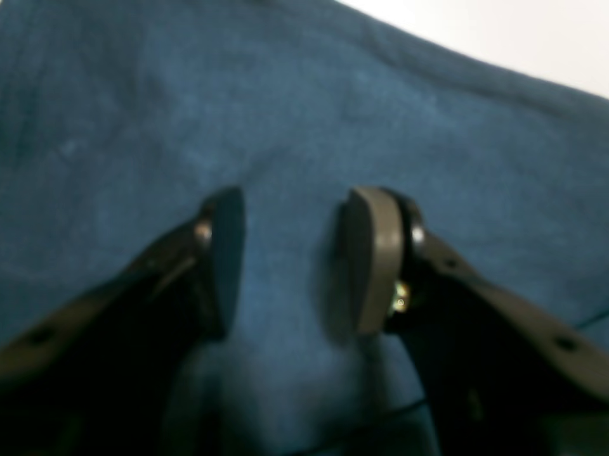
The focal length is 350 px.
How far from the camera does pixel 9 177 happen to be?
11.0 centimetres

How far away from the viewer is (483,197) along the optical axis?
124 millimetres

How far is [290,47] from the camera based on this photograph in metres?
0.122

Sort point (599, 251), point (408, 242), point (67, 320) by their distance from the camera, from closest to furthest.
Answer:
point (67, 320) → point (408, 242) → point (599, 251)

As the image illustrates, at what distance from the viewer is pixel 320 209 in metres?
0.119

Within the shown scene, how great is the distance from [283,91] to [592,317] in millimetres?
135

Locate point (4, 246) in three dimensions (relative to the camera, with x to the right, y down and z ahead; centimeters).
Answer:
(-9.6, 0.6, 10.8)

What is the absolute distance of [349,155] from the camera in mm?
123

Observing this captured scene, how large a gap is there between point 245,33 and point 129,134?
0.054 metres

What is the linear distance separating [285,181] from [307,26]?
56 millimetres

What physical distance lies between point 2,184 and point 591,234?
0.201 metres

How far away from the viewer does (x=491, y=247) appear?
123mm

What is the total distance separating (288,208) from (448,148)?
0.202ft

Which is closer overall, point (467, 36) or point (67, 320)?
point (67, 320)

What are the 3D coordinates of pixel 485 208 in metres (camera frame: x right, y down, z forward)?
(0.065, -0.007, 0.124)

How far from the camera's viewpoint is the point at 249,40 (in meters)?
0.121

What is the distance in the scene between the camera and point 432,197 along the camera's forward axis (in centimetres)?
12.4

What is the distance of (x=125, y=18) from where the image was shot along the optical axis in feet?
0.415

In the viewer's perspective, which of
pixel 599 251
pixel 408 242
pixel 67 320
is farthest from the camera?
pixel 599 251

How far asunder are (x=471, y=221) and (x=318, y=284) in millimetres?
59

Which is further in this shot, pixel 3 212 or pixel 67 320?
pixel 3 212

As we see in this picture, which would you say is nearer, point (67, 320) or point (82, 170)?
point (67, 320)

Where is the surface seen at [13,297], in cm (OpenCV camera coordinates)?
(-9.1, 2.2, 10.6)
